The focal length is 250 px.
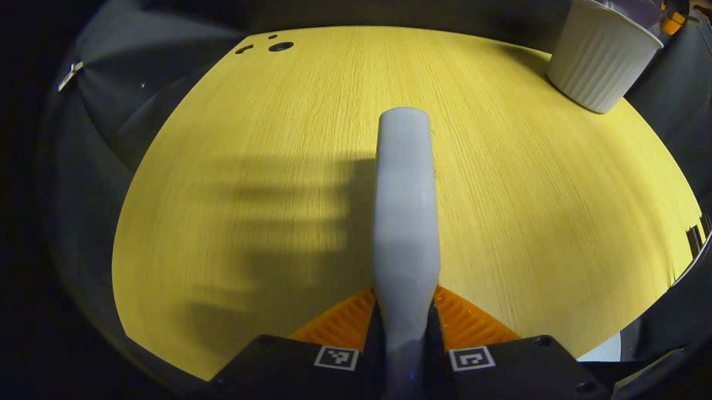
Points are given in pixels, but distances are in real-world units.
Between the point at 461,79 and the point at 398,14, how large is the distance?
0.287 m

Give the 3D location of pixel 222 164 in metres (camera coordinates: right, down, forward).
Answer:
(-0.158, -0.042, 0.257)

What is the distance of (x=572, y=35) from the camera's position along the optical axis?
22.3 cm

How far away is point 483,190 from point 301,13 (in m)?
0.580

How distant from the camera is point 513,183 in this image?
0.229m

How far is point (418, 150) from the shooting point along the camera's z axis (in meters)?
0.137

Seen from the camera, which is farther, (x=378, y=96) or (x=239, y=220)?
(x=378, y=96)

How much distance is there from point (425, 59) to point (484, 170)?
0.277 metres

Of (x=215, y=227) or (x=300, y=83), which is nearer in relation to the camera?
(x=215, y=227)

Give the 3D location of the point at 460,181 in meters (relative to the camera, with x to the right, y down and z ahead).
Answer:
(0.106, -0.021, 0.235)

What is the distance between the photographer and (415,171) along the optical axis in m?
0.132

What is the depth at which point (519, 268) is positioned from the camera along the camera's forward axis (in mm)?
182

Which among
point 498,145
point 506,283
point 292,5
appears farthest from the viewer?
point 292,5

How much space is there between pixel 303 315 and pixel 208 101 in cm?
37.3

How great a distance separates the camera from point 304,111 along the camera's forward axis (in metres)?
0.293

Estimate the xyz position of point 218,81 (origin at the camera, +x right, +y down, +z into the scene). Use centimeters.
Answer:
(-26.9, -23.0, 35.5)

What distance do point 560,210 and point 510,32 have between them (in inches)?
22.24

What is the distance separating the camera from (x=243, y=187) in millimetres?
240

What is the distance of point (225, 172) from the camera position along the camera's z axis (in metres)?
0.250

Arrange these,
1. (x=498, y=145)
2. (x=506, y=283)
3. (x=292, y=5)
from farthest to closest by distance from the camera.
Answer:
1. (x=292, y=5)
2. (x=498, y=145)
3. (x=506, y=283)

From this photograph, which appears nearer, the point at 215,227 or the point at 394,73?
the point at 215,227

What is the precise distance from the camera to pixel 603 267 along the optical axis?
16.3 cm

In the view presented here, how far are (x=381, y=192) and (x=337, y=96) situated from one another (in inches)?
9.23
